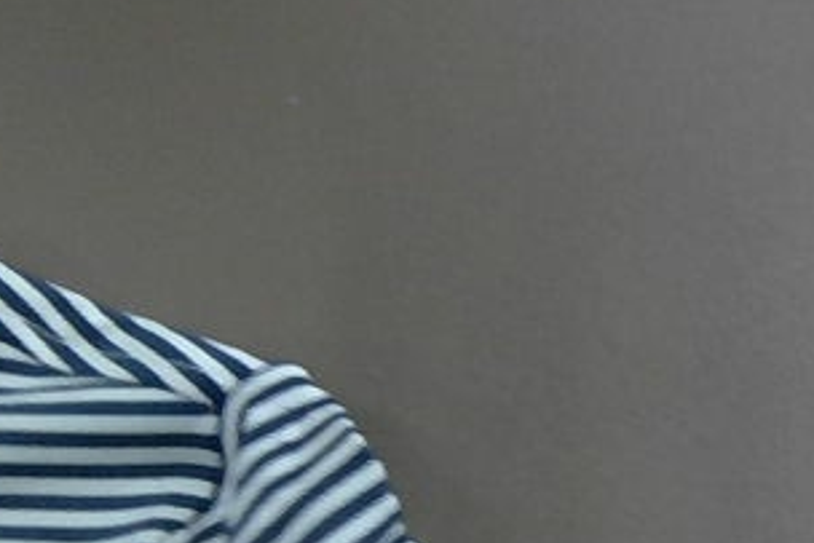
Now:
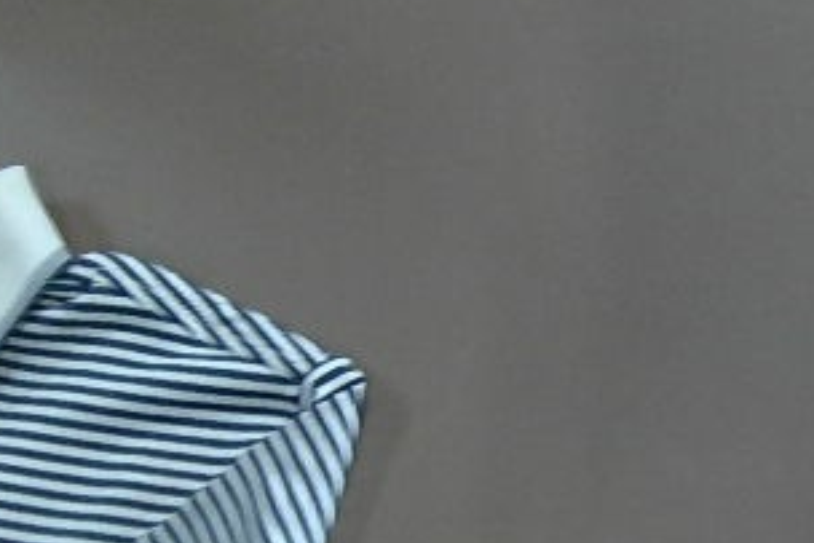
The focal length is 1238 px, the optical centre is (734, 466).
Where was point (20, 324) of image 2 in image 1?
out of view
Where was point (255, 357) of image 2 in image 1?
[144, 378]
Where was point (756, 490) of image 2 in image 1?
out of view
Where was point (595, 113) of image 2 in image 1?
[689, 0]
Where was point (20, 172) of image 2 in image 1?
out of view
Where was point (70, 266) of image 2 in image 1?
out of view
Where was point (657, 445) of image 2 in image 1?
out of view
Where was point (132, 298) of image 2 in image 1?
out of view
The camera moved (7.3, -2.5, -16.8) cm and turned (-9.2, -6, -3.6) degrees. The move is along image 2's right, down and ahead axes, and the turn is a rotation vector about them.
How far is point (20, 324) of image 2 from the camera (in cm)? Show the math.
In image 1: out of view, so can't triangulate
Depth ≈ 43.1 cm
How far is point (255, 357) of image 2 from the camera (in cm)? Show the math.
In image 1: (144, 378)
Lens distortion: small
Without the rotation = (144, 378) rotated by (9.2, 6, 3.6) degrees = (296, 150)
Shift in y = 150 - 357 = -207 px
Pixels from centre = 150 - 466 = -316 px
Depth = (focal length · move down - pixels from centre · move ahead) / shift = (1238 · (-2.5) - (-316) · (-16.8)) / (-207) = (-3095 - 5308.8) / (-207) = -8403.8 / (-207) = 40.6 cm
